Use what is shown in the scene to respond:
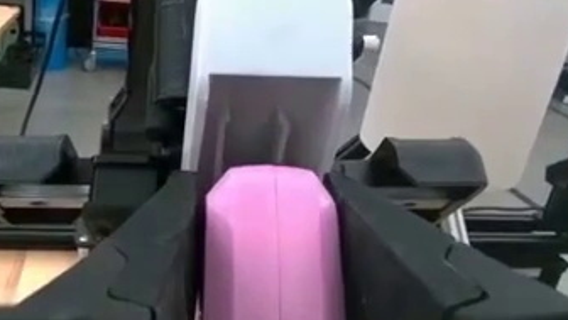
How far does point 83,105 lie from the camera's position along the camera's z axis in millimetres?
3434

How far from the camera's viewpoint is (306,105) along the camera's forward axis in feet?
0.348

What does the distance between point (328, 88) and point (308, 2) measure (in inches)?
0.66

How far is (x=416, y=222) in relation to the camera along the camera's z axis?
0.085m

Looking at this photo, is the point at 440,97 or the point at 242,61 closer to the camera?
the point at 242,61

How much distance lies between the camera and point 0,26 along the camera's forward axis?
1.911 m

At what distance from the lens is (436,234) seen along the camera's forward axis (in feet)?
0.267

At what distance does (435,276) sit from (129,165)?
14.3cm

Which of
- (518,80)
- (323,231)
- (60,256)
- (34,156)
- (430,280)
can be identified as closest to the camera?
(430,280)

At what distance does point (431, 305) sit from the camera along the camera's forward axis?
0.067 metres

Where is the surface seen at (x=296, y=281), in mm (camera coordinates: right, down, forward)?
(2, 20, 96)

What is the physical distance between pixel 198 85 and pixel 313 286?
4.2 cm

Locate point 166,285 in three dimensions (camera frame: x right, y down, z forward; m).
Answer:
(-0.015, 0.016, 0.069)

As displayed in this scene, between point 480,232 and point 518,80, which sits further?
point 480,232

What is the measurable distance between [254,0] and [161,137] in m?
0.100

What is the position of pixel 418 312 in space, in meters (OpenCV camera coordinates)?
(0.016, 0.018, 0.071)

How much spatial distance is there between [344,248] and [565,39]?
47.2 centimetres

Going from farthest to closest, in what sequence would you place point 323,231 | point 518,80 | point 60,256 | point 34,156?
point 60,256
point 518,80
point 34,156
point 323,231

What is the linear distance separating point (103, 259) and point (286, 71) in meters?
0.049

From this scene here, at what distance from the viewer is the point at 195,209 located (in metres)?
0.092

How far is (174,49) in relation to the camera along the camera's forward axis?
0.643 feet

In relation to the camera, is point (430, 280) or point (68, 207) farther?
point (68, 207)

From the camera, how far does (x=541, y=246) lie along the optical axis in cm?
78.9
